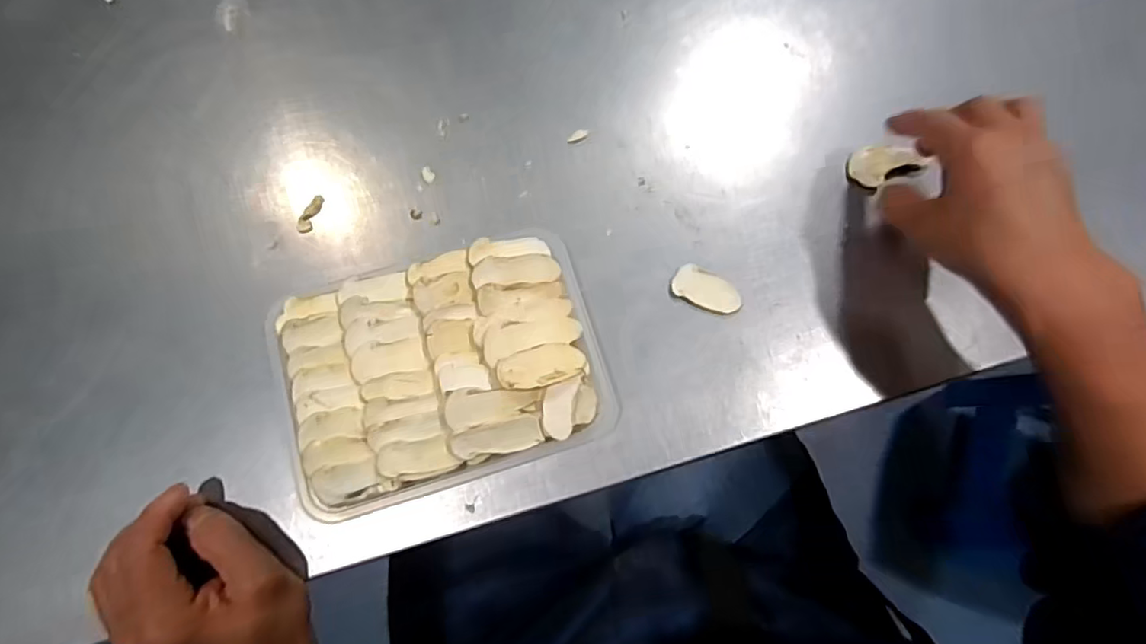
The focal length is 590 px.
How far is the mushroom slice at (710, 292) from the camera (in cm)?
37.6
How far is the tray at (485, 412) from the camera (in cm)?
34.8
